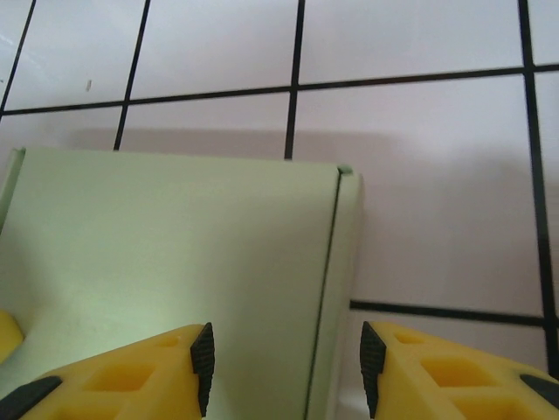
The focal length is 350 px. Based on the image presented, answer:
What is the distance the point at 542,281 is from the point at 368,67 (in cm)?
11.3

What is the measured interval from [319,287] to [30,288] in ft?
0.374

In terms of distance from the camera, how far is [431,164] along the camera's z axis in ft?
0.468

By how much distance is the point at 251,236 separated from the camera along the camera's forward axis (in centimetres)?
11.0

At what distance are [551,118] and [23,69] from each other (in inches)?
11.89

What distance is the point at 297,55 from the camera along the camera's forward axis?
173 mm

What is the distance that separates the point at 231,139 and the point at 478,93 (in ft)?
0.369

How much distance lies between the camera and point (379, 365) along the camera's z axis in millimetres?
78

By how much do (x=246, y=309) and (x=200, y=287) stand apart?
17mm

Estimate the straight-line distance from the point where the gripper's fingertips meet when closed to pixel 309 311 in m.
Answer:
0.013

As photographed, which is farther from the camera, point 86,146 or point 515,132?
point 86,146

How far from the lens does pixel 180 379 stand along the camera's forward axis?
0.067 meters

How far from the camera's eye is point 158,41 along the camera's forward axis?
7.96 inches

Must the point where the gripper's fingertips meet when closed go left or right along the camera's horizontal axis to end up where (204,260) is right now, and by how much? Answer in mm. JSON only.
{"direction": "left", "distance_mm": 26}

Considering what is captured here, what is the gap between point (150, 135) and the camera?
0.187 m

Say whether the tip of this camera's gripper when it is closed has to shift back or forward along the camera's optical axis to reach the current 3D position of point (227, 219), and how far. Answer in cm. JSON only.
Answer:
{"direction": "forward", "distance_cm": 2.1}

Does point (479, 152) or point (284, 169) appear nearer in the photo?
point (284, 169)

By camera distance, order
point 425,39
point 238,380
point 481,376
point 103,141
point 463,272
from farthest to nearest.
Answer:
point 103,141, point 425,39, point 463,272, point 238,380, point 481,376

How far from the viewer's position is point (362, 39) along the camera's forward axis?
0.165 meters

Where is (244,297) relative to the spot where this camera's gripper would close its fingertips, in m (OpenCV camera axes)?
(-0.013, -0.009, 0.014)

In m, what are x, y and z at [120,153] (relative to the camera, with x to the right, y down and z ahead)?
(-0.062, -0.023, 0.134)

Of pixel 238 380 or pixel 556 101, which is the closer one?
pixel 238 380

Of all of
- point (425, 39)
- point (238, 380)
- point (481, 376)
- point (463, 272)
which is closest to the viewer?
point (481, 376)

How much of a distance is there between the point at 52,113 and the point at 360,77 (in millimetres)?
186

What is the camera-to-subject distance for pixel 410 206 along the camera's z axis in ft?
0.462

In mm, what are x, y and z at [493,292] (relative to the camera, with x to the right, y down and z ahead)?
(79, 29, 126)

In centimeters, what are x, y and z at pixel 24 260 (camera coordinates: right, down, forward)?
(-10.2, 1.9, 13.7)
